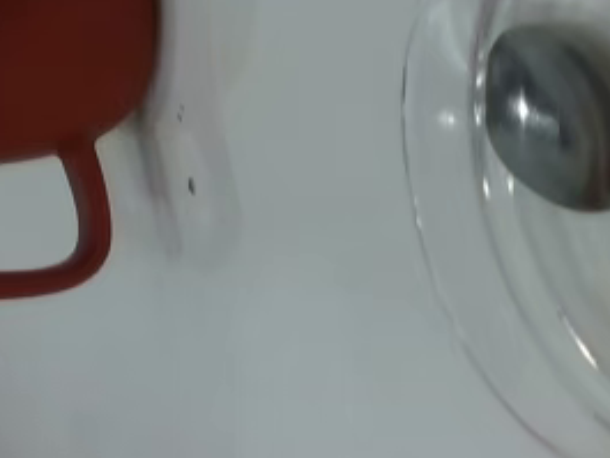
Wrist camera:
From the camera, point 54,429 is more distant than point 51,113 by 18.1cm.
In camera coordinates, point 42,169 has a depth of 45.4cm.
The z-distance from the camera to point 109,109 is 34.4cm.
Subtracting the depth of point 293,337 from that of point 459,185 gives -7.2cm.
